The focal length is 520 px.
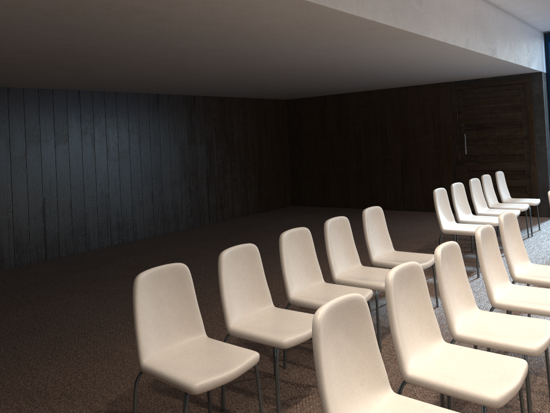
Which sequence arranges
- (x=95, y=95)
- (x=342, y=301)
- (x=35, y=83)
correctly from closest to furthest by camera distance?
(x=342, y=301) → (x=35, y=83) → (x=95, y=95)

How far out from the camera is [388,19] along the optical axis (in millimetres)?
4182

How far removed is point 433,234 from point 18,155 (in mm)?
6088

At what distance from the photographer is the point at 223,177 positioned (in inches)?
412

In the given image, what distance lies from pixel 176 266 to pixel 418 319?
1318mm

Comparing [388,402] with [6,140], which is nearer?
[388,402]

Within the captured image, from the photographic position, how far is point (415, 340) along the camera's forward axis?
8.78 ft

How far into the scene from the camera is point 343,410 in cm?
212

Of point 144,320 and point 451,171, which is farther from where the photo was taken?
point 451,171

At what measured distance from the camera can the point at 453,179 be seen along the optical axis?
31.9 ft

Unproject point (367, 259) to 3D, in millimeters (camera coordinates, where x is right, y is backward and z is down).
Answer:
(1159, -6674, 647)

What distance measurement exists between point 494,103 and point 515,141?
75cm

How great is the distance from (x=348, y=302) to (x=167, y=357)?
1.12 metres

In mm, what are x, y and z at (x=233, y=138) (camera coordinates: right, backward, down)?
(-847, -10611, -1378)

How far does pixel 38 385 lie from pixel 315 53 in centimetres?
387

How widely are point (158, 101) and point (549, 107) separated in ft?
22.2

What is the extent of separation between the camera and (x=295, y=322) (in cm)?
326

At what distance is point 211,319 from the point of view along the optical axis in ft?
15.9

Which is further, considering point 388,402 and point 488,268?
point 488,268

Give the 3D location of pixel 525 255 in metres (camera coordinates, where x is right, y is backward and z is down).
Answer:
(1.97, -4.17, 0.38)

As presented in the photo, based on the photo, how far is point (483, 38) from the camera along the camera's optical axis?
20.0 ft

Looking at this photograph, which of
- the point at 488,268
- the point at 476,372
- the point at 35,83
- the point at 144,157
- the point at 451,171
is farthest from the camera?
the point at 451,171

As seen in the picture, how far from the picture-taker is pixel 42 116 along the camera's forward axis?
296 inches
